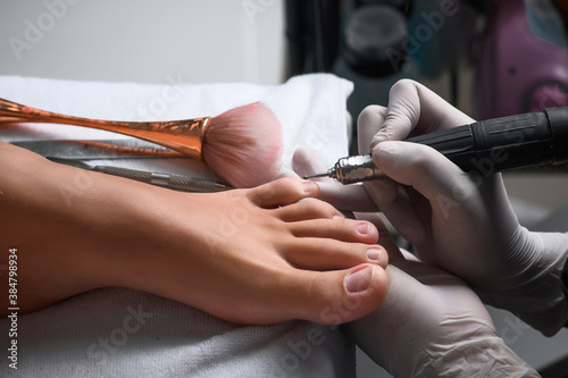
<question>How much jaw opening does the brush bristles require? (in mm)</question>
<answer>approx. 48 millimeters</answer>
